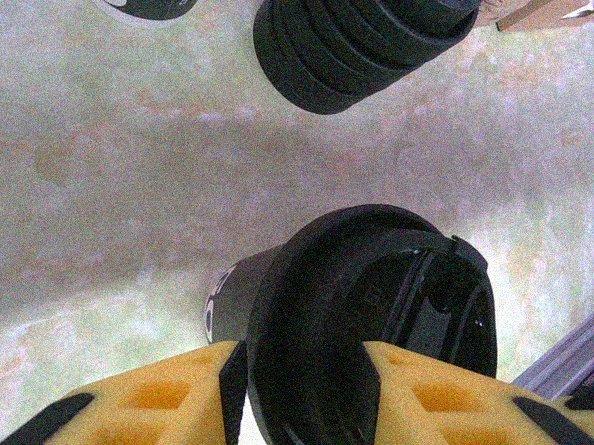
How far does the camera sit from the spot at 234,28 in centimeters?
22.5 cm
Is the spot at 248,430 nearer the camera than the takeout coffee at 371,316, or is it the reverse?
the takeout coffee at 371,316
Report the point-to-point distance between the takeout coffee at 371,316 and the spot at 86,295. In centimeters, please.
13.9 cm
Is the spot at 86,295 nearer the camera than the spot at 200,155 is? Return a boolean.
true
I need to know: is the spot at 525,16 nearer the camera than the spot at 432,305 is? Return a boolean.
false
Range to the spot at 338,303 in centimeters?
9.0 cm
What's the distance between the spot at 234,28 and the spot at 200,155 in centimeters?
8.7 cm
